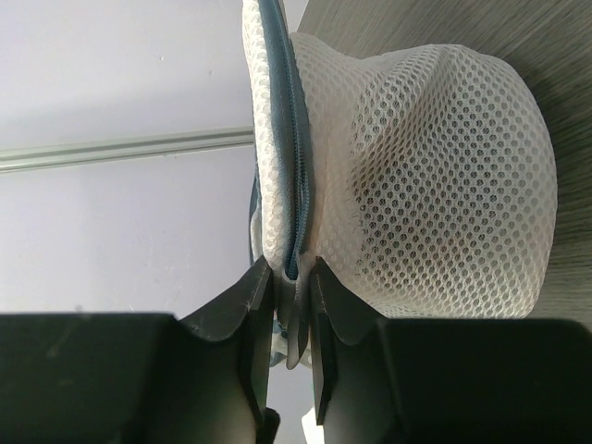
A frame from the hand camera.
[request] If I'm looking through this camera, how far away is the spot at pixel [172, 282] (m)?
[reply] 0.668 m.
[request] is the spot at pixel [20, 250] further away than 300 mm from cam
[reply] Yes.
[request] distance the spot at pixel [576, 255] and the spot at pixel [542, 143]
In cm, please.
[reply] 6.6 cm.
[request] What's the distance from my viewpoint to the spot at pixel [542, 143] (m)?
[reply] 0.151 m.
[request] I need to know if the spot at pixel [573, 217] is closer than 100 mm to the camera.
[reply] No.
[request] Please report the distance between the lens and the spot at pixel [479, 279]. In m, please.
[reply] 0.153 m.
